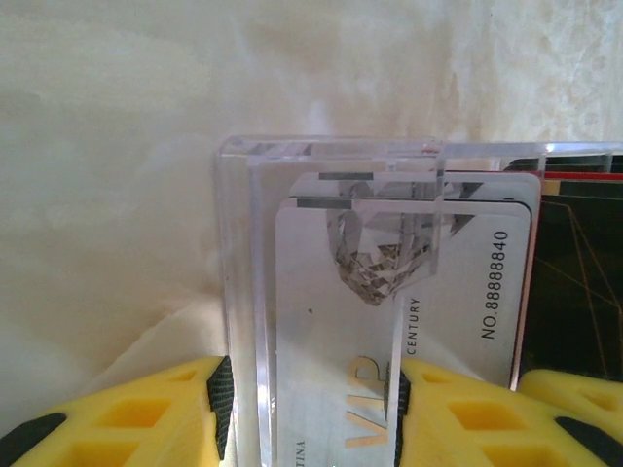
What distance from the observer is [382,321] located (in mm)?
89

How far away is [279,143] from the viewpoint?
0.319ft

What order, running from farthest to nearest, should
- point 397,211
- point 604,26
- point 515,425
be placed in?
point 604,26
point 397,211
point 515,425

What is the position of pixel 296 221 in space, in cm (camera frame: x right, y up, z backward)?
(-0.2, 0.4, -8.7)

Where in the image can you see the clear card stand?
(238,292)

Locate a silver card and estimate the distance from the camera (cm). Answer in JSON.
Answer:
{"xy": [458, 292], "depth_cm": 8.8}

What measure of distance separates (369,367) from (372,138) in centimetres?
7.0

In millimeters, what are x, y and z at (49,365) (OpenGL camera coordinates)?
(-48, -24, -71)

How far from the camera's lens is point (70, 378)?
74 mm

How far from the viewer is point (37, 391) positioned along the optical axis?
70 mm

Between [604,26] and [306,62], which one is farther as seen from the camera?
[604,26]

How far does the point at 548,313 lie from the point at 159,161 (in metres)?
0.097

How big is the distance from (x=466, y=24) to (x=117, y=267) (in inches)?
6.06

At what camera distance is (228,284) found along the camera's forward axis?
0.311 ft

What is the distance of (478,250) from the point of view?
0.086 meters

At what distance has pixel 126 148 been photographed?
0.074m

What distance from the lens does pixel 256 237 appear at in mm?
95

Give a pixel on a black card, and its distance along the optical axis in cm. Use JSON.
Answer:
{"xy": [574, 292], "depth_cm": 9.2}

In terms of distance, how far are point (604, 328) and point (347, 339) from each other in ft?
0.195

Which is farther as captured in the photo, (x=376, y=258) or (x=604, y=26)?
(x=604, y=26)
